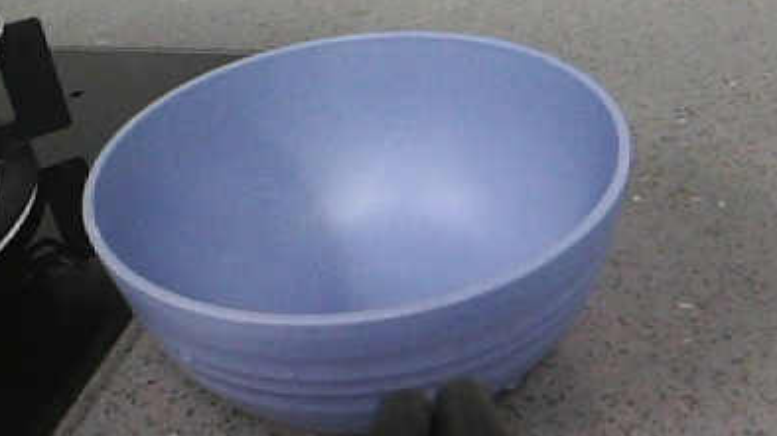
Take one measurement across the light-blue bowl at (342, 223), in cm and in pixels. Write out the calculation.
Real size ≈ 13.0 cm
Edges: (124, 295), (629, 150)
Size in the image = √((629 - 124)² + (295 - 150)²) = 525 px
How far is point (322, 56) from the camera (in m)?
0.326
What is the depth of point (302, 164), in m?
0.323
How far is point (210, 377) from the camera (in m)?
0.235
